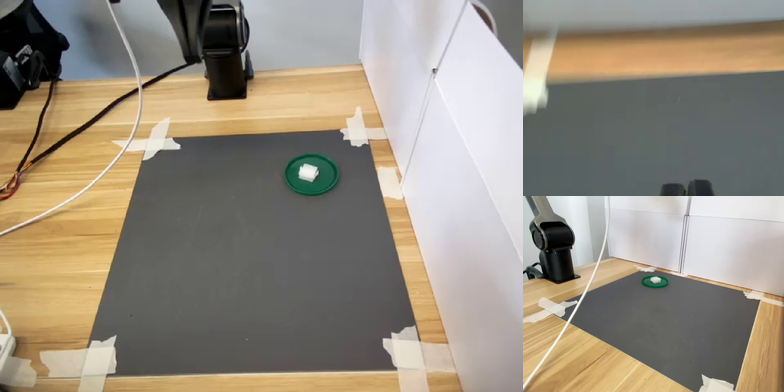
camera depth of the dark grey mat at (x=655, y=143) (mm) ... 426
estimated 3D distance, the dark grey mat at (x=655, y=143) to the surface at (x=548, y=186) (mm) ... 121
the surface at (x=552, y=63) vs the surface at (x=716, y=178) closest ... surface at (x=716, y=178)
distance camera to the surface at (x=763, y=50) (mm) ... 459
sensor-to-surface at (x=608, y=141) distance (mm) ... 437
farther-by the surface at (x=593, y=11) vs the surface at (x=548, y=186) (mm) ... 65
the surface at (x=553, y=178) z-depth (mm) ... 428
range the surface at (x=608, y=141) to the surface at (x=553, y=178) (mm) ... 69
